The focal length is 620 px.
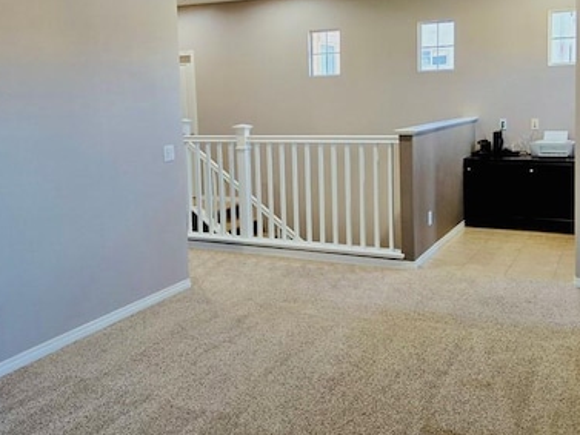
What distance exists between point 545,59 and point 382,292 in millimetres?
3644

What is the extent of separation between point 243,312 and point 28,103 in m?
1.91

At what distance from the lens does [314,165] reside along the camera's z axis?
8238mm

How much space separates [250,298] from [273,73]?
4.36 m

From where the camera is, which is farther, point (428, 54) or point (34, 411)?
point (428, 54)

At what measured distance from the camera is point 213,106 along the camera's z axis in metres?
8.57

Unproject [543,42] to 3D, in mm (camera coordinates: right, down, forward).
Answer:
(2738, -1893, 6525)

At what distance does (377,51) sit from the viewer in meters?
7.41

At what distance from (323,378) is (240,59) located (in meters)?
5.87

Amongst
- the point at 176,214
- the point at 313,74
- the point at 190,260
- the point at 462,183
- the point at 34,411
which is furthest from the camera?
the point at 313,74

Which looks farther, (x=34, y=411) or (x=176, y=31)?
(x=176, y=31)

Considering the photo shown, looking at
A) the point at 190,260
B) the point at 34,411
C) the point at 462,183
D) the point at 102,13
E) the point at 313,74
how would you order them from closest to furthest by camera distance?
1. the point at 34,411
2. the point at 102,13
3. the point at 190,260
4. the point at 462,183
5. the point at 313,74

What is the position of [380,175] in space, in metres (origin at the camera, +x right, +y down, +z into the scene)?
(1.09, -0.50, 7.36)

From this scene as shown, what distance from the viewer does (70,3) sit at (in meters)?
3.63

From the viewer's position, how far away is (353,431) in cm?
273

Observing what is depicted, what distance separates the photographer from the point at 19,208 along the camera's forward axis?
3456 millimetres

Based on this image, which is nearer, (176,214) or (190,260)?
(176,214)

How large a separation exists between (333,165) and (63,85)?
95.2 inches

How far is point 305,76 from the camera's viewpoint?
7879 mm

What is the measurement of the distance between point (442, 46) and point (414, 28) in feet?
1.31

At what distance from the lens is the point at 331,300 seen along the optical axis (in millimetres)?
4445

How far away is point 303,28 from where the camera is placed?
777 cm

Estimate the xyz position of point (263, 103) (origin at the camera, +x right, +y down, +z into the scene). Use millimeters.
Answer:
(-353, -1544, 8222)
